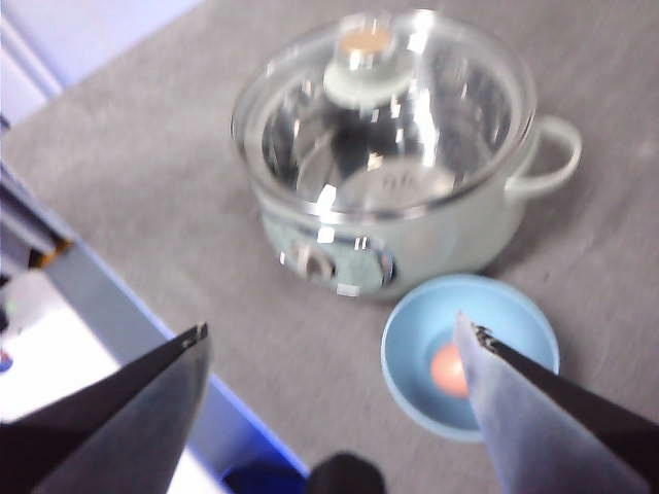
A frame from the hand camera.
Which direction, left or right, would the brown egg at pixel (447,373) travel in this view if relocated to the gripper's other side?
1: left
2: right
1
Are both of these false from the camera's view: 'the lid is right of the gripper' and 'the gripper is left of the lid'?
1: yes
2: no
2
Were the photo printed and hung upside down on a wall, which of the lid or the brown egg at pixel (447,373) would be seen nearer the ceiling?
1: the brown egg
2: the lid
1
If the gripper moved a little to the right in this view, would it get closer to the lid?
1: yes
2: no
1
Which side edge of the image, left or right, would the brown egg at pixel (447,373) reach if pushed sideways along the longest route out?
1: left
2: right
1
